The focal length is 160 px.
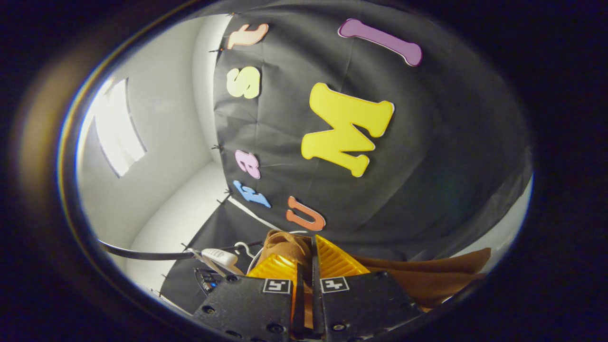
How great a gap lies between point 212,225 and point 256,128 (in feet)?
3.444

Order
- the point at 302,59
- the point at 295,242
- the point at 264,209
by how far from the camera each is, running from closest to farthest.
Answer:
1. the point at 295,242
2. the point at 302,59
3. the point at 264,209

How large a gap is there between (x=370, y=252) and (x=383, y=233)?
259 mm

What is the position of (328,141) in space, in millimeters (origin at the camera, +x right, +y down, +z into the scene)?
(87, -143, 559)

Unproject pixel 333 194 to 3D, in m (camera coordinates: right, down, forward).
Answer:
(0.129, 0.105, 0.693)

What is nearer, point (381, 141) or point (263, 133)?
point (381, 141)

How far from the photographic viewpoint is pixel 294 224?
984 millimetres

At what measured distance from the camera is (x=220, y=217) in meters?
1.171

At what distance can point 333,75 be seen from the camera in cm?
40.1

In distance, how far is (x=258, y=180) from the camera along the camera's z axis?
0.921 metres

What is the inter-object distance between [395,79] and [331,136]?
13.25 inches

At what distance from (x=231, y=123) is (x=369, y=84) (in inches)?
29.68

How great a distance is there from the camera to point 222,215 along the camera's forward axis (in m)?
1.187

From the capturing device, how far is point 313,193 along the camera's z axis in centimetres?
74.3

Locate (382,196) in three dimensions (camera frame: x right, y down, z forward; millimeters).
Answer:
(324, 107, 580)

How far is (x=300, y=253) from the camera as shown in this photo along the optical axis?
0.109 meters

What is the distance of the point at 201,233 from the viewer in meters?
1.038

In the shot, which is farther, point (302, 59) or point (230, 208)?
point (230, 208)

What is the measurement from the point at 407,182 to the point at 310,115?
0.477m

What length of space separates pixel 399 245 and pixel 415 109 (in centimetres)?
80.2

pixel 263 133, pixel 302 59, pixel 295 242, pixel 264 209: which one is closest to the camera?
pixel 295 242

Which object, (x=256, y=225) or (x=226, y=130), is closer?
(x=226, y=130)

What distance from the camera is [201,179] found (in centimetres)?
184.0
